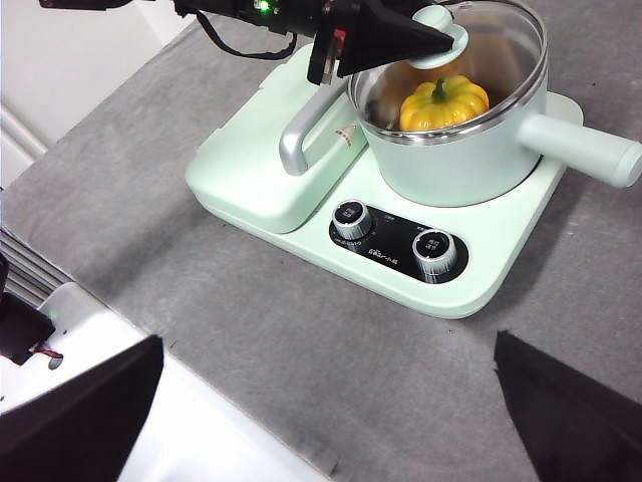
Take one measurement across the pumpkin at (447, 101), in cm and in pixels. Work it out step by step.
Actual size ≈ 7.7 cm
Edge pixels: (399, 114), (486, 92)
Size in the image = √((486 − 399)² + (114 − 92)²) = 90 px
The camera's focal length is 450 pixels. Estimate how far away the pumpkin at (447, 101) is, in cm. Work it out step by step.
Distance = focal length × actual size ÷ size in the image = 450 × 7.7 ÷ 90 = 38.5 cm
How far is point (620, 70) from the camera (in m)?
0.509
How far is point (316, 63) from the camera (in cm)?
36.1
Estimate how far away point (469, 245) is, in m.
0.373
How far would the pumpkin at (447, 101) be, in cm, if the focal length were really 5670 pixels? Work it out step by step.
Distance = focal length × actual size ÷ size in the image = 5670 × 7.7 ÷ 90 = 485.1 cm
